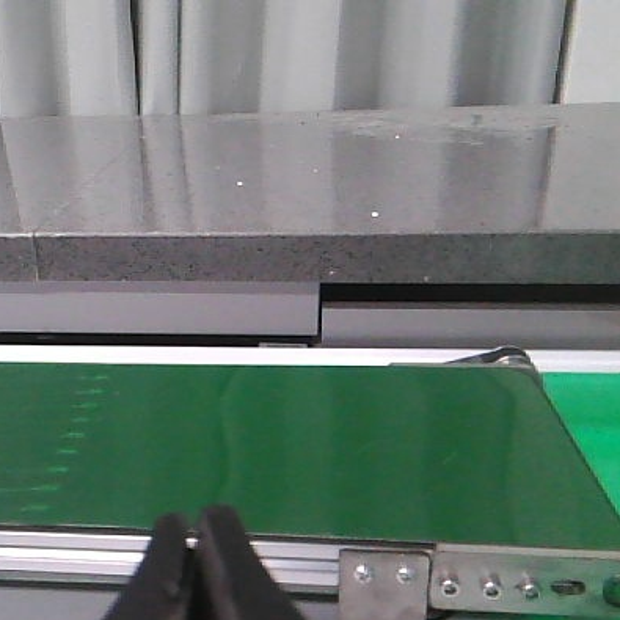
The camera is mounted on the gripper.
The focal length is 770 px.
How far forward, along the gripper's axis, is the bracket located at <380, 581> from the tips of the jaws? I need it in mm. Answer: 143 mm
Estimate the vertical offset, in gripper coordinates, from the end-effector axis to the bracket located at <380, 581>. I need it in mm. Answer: 109 mm down
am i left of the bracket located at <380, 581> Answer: Yep
